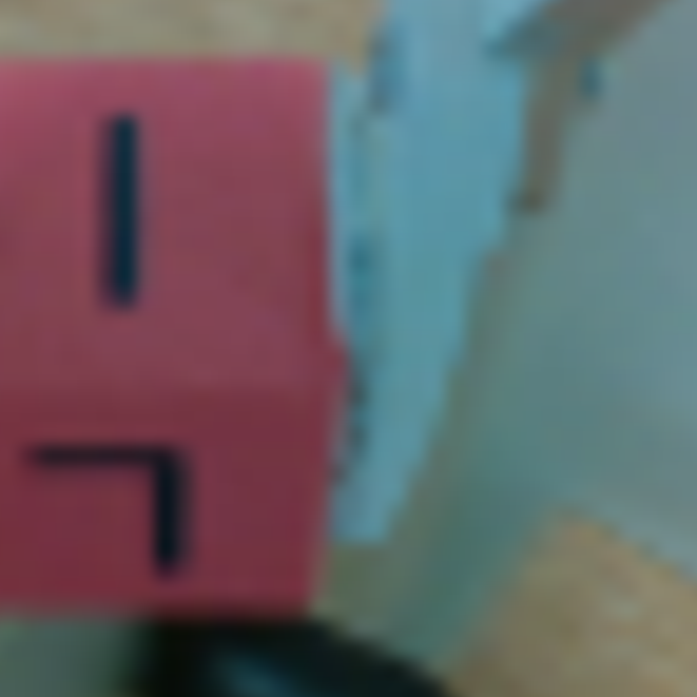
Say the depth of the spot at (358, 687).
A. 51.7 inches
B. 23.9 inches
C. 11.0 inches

C

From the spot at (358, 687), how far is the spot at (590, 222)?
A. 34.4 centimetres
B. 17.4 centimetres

B

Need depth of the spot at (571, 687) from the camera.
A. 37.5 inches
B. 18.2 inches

B

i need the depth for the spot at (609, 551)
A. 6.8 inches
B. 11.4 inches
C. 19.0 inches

C

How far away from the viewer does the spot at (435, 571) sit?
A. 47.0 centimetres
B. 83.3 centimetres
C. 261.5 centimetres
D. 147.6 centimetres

A

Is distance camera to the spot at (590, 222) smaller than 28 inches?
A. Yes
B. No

A

